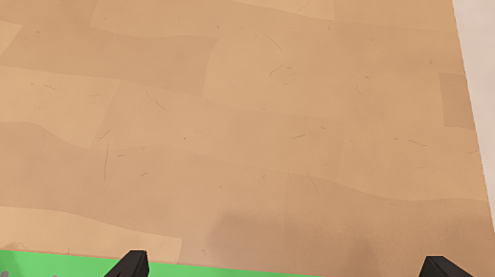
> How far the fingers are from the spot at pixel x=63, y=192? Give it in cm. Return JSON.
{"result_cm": 9.8}
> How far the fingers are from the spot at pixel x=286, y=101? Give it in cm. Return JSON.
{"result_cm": 8.2}
